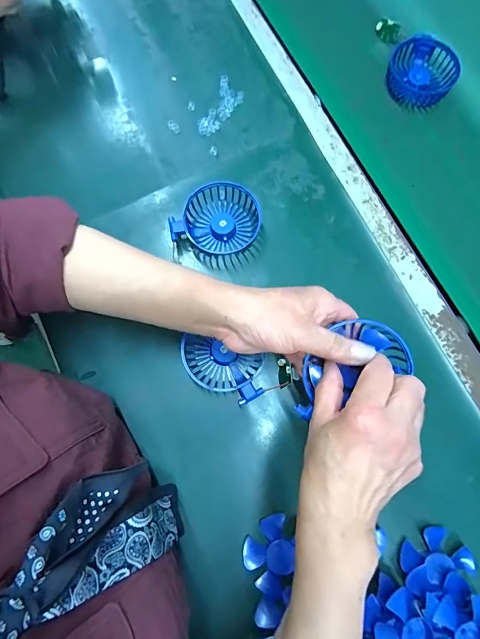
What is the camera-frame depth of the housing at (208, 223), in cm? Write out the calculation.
Opposite edges: (168, 220), (261, 220)
True span parallel to the image plane ≈ 11.1 cm
Span in the image = 261 − 168 = 93 px
Focal length ≈ 360 px
Depth = focal length × true span ÷ span in the image = 360 × 11.1 ÷ 93 = 43.0 cm
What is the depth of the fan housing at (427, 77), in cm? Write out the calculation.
Opposite edges: (422, 34), (422, 110)
True span parallel to the image plane ≈ 10.5 cm
Span in the image = 110 − 34 = 76 px
Depth = focal length × true span ÷ span in the image = 360 × 10.5 ÷ 76 = 49.7 cm
